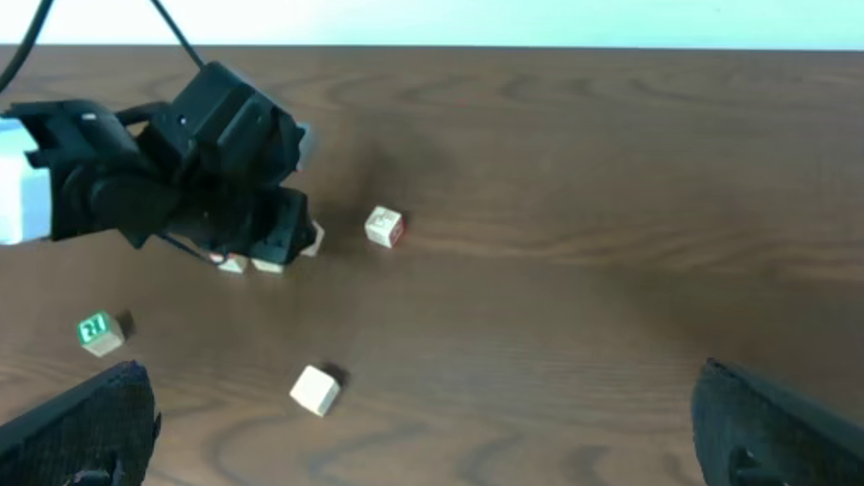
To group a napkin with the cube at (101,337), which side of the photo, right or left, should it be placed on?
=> left
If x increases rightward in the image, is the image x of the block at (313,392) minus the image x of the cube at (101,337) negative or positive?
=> positive
